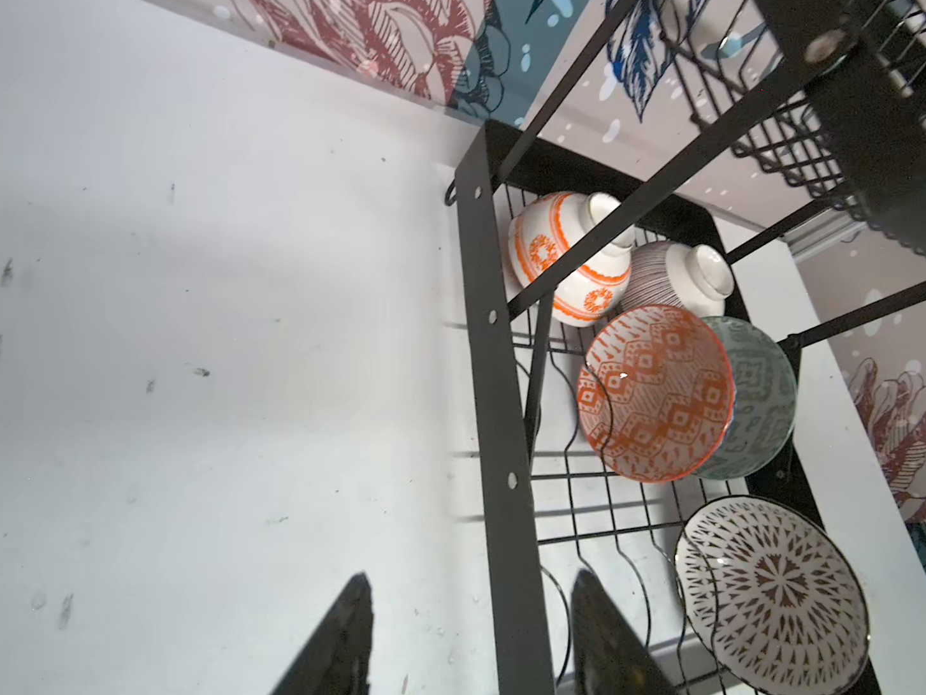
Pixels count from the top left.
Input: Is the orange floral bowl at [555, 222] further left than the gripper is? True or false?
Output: False
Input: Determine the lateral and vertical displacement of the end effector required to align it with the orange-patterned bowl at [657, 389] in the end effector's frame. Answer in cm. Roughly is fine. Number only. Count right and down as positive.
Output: [+15, +9]
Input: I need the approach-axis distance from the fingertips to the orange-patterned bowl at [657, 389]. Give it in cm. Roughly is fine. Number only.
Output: 22
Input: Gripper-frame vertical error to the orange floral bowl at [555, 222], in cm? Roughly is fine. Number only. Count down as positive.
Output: -2
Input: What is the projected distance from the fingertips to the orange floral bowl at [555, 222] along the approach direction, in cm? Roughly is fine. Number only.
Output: 27
